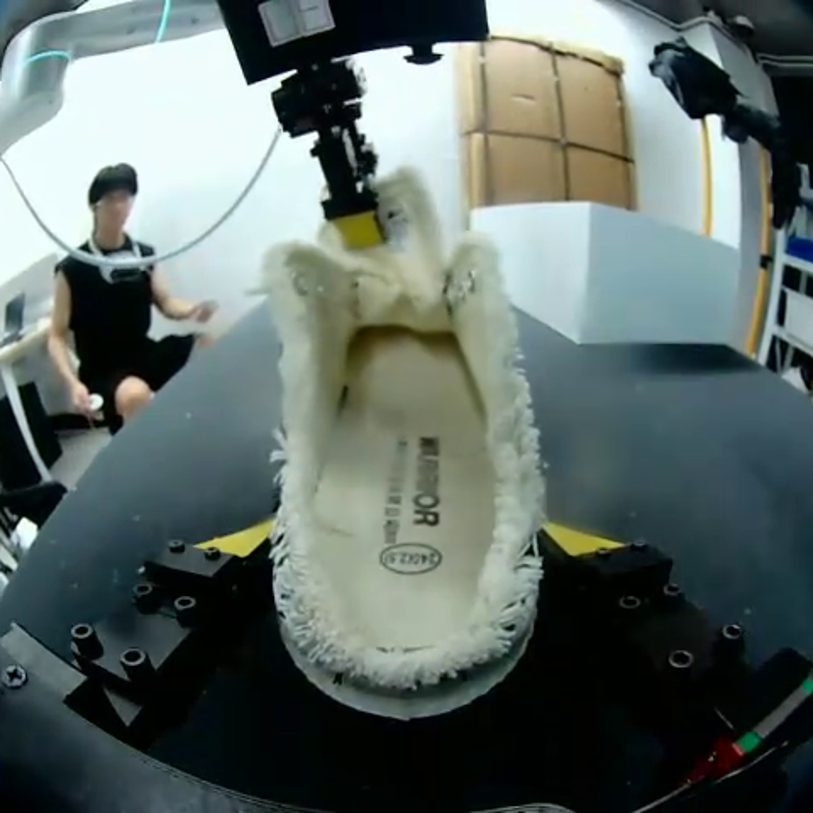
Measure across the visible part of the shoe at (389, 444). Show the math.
Real span ≈ 7.6 cm
Edges: (279, 448), (538, 439)
Span in the image = √((538 − 279)² + (448 − 439)²) = 259 px
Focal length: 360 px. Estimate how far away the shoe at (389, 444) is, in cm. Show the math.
Distance = focal length × real span / span in the image = 360 × 7.6 / 259 = 10.6 cm
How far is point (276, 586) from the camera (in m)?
0.08
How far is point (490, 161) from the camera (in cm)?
115.2
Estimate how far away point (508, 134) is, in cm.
110.1
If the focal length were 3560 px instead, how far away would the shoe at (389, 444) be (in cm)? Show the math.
Distance = focal length × real span / span in the image = 3560 × 7.6 / 259 = 104.5 cm
